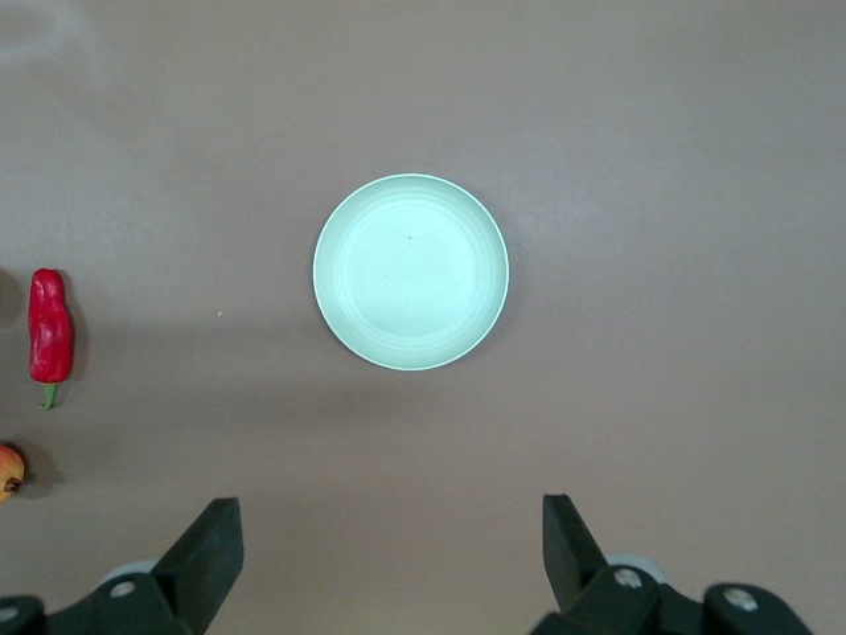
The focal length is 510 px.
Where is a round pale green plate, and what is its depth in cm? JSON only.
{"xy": [413, 271], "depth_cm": 60.7}
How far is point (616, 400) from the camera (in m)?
0.624
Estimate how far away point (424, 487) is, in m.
0.642
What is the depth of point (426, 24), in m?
0.579
